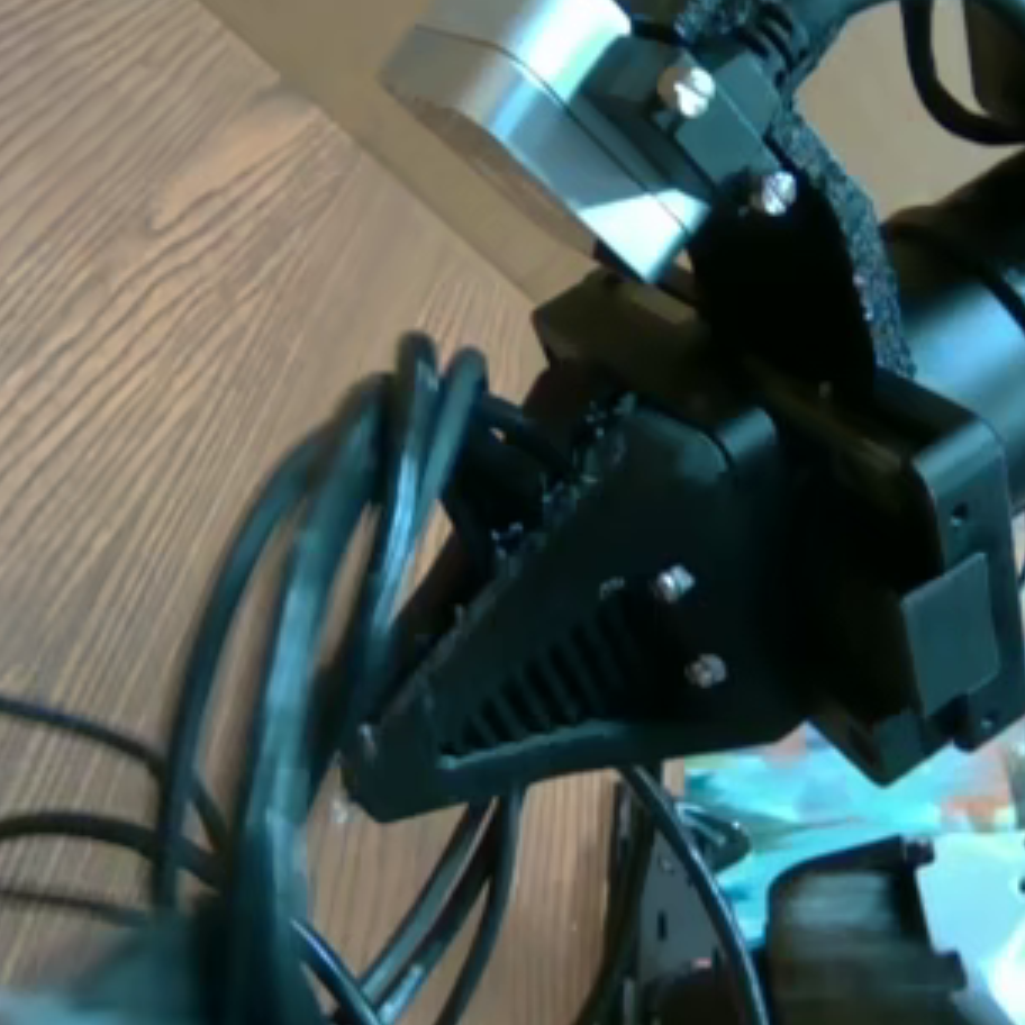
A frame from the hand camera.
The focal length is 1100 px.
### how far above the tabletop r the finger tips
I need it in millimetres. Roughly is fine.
285 millimetres

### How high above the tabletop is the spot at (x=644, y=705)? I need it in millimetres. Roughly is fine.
255 millimetres

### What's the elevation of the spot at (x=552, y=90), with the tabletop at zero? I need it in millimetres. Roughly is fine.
313 millimetres

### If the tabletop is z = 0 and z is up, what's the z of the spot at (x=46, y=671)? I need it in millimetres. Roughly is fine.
0 millimetres

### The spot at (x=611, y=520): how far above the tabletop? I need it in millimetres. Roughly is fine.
277 millimetres

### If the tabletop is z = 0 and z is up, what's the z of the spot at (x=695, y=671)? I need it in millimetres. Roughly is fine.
266 millimetres

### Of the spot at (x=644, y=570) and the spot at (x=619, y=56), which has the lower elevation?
the spot at (x=644, y=570)

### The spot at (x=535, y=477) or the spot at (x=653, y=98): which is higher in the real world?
the spot at (x=653, y=98)

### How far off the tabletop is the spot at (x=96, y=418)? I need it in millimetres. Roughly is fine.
0 millimetres

